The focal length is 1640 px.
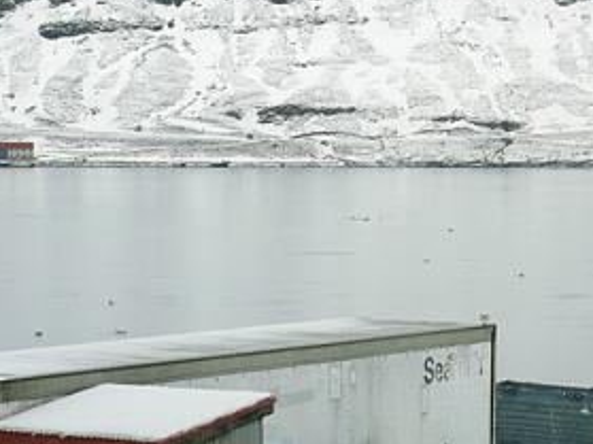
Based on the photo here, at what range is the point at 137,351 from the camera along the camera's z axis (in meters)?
24.1

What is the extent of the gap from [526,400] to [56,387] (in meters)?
15.7

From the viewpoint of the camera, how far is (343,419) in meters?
24.5

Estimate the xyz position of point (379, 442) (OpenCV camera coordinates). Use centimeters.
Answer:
(129, 343, 2529)

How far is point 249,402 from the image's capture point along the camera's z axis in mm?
19033

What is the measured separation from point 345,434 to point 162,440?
7.43 meters

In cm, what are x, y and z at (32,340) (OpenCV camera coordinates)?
(-928, 419, 5778)

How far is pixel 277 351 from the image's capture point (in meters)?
23.3

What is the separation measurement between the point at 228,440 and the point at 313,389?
5618 millimetres

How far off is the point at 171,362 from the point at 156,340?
4068mm

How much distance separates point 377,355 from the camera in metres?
25.6

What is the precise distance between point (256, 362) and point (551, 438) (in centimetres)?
1207

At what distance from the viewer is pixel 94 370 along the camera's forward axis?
68.3 ft

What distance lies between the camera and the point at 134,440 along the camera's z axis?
1737 centimetres

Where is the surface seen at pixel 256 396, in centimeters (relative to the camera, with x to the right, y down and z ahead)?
(-48, 208, 1952)

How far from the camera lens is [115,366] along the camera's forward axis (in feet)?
70.0

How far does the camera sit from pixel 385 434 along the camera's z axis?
25.6 meters
